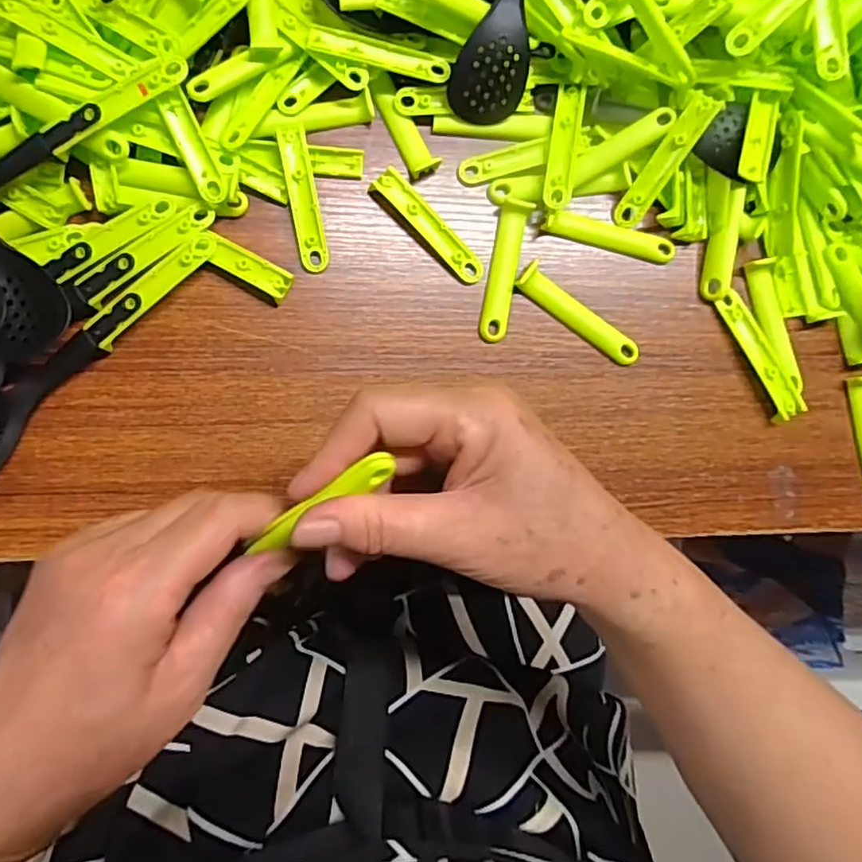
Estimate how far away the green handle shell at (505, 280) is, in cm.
33.6
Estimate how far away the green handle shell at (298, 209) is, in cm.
32.7
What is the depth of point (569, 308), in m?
0.331
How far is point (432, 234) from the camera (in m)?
0.331
